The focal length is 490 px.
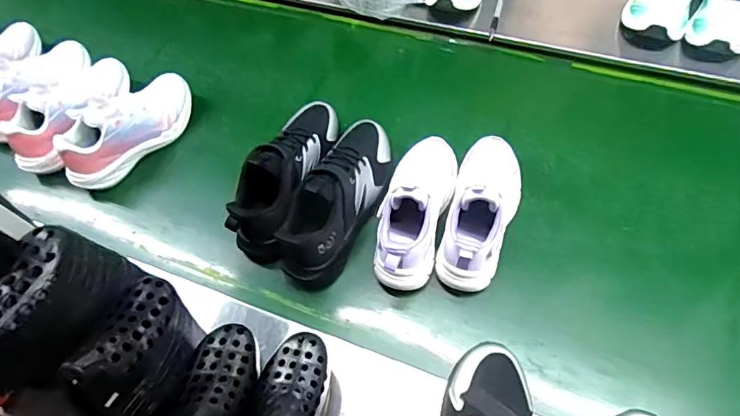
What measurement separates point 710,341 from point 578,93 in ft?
1.36

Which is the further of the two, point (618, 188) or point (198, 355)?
point (618, 188)

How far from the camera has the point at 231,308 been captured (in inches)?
25.64

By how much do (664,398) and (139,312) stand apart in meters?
0.59

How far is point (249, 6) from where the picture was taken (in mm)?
1014

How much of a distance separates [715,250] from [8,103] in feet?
3.48

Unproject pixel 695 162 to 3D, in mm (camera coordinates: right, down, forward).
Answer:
(495, -70, 740)

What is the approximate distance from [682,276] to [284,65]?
0.72 m

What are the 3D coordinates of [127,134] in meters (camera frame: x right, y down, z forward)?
(-0.376, -0.115, 0.757)

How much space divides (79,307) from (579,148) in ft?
2.33

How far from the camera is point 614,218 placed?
68.2 centimetres

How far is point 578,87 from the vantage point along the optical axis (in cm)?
80.5

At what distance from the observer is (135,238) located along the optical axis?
735 mm

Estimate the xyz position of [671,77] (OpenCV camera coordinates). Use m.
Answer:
(0.487, -0.211, 0.786)

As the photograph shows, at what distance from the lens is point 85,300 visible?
49.8 centimetres

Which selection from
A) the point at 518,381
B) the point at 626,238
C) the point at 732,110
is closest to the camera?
the point at 518,381

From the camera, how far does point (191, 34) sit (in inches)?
39.69

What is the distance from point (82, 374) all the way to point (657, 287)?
2.159 ft

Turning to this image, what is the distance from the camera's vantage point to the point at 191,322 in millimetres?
544

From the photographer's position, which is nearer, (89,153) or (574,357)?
(574,357)

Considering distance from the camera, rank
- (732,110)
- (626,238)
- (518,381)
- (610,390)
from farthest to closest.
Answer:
(732,110), (626,238), (610,390), (518,381)

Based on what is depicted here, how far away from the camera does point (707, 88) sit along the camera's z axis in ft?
2.51

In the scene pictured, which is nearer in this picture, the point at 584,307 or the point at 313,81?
the point at 584,307
